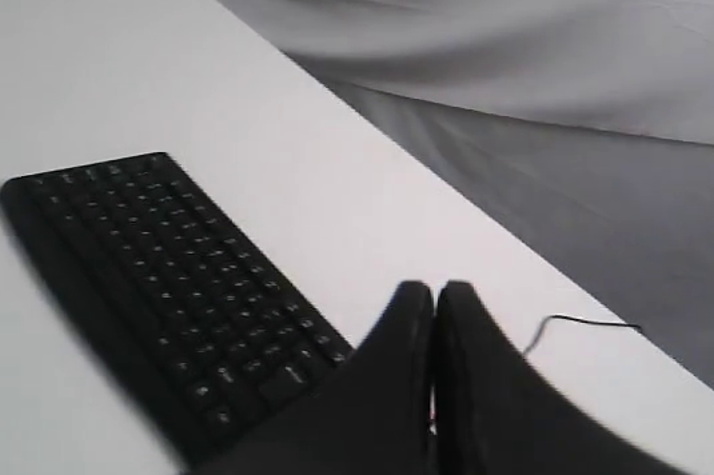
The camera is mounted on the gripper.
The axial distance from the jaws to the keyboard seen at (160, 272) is 0.34 metres.
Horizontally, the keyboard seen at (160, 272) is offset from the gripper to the left.
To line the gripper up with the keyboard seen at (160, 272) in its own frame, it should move 0.19 metres left and 0.16 metres down.
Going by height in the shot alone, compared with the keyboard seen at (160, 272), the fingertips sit lower.
